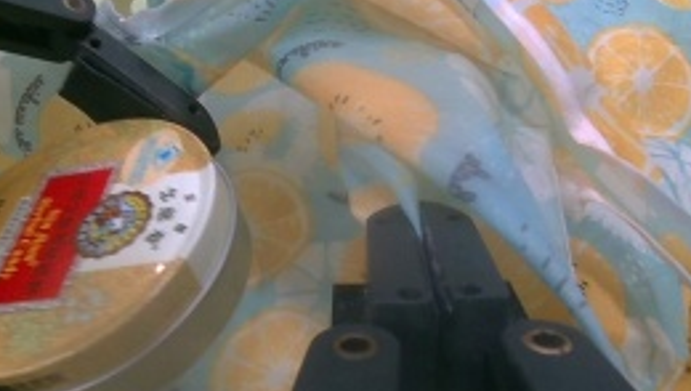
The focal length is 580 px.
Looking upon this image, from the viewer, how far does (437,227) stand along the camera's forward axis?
9.5 centimetres

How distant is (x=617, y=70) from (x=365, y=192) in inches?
6.59

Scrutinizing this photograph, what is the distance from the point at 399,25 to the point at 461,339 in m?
0.075

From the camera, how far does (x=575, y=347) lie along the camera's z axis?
0.068 meters

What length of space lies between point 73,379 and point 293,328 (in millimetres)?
95

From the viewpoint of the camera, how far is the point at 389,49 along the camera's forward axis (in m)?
0.125

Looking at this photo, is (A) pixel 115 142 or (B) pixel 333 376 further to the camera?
(A) pixel 115 142

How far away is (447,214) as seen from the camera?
0.327 ft

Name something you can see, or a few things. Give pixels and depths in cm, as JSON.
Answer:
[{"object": "orange-print cloth bag", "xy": [652, 113], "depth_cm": 22.8}]

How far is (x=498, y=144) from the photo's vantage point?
0.111m

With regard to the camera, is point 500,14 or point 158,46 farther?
point 158,46

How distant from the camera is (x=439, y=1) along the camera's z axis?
125mm

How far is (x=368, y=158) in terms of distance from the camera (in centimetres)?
11.1

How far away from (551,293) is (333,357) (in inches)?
2.05

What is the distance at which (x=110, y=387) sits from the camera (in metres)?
0.109

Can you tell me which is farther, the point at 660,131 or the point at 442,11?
the point at 660,131

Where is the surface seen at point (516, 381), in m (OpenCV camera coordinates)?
(0.019, 0.021, 0.064)

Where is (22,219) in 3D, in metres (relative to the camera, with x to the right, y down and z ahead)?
(-0.073, 0.006, 0.132)
